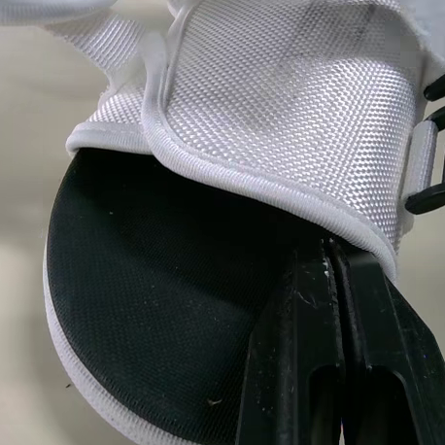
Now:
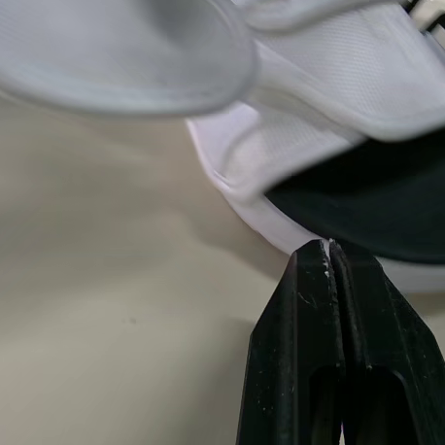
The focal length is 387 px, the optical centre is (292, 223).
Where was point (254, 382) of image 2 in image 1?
on the gripper
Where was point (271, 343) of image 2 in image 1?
on the gripper
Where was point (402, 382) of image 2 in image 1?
on the gripper
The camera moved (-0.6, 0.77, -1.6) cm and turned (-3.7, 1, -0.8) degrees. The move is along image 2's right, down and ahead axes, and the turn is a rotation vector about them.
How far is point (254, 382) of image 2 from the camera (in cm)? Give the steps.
Same point in image 1: it moves with the camera, so can't triangulate
Estimated depth: about 5.8 cm
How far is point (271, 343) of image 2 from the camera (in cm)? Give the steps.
Same point in image 1: it moves with the camera, so can't triangulate
Estimated depth: about 6.2 cm
